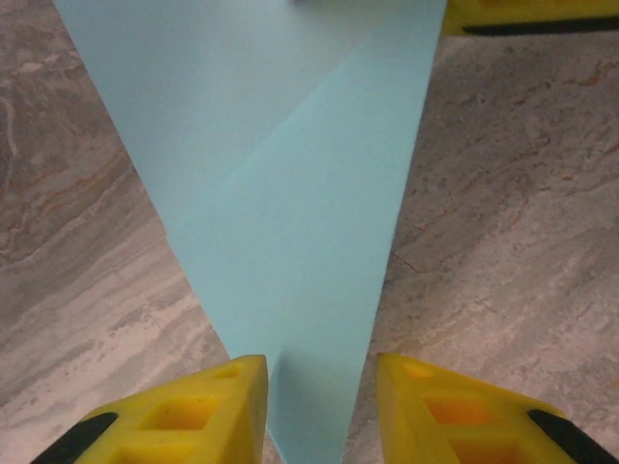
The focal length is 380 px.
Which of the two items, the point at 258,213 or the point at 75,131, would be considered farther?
the point at 75,131

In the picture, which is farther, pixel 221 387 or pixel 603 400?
pixel 603 400

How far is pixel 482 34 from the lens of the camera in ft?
0.229

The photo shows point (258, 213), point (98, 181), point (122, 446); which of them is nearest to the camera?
point (122, 446)

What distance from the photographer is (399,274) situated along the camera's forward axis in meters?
0.114

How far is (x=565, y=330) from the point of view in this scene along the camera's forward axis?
0.110 m

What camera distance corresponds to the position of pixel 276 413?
109 millimetres

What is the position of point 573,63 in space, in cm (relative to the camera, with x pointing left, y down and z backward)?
(-7.7, -5.0, -11.1)

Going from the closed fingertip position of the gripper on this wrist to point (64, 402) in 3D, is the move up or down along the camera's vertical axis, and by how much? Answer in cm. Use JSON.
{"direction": "down", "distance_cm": 2.1}

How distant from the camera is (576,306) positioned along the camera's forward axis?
0.109m

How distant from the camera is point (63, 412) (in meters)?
0.123

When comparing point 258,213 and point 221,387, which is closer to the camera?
point 221,387

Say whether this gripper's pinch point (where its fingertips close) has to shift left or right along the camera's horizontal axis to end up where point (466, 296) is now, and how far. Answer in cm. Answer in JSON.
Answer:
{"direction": "right", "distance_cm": 4.4}

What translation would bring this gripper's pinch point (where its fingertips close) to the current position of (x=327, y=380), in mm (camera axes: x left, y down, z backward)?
(-2, 5, -9)

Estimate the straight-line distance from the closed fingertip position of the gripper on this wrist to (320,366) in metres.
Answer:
0.009

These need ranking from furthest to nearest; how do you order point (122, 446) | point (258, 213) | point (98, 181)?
1. point (98, 181)
2. point (258, 213)
3. point (122, 446)

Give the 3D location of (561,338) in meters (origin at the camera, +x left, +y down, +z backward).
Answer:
(-0.072, 0.031, -0.110)

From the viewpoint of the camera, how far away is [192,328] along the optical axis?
12.0 cm

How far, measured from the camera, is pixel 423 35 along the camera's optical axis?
0.077 meters

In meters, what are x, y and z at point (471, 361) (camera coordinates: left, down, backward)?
(-0.047, 0.038, -0.112)

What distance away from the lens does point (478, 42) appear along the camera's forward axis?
11.4cm

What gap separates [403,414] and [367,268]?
0.124 feet

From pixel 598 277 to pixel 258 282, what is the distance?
9.8 cm

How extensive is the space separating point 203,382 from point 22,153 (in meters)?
0.108

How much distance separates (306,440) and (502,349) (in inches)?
2.47

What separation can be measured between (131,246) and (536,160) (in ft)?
0.420

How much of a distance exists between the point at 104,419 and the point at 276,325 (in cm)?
4.9
